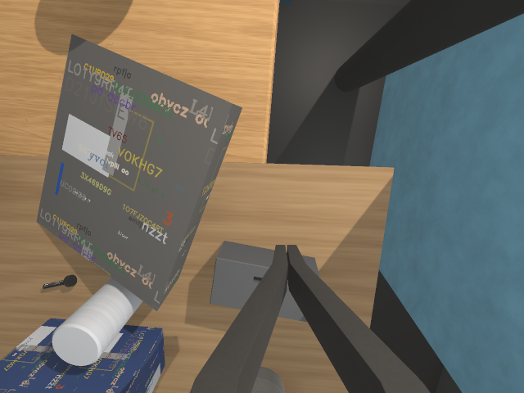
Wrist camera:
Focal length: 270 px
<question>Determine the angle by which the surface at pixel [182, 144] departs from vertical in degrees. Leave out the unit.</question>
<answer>72</answer>
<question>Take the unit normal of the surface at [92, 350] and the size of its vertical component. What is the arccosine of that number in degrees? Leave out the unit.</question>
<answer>0</answer>
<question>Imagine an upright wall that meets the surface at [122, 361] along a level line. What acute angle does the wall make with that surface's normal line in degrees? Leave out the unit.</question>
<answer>90</answer>
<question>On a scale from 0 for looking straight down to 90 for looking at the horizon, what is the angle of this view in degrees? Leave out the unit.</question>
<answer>16</answer>
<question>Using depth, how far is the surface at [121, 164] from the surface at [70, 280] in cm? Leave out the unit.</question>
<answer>12</answer>
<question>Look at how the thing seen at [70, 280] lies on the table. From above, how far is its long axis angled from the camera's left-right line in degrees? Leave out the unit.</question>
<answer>15</answer>
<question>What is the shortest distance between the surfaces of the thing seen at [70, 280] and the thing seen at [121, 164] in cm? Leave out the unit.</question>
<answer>3</answer>
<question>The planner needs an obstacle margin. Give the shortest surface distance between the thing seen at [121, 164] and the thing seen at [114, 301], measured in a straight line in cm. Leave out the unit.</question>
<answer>1</answer>
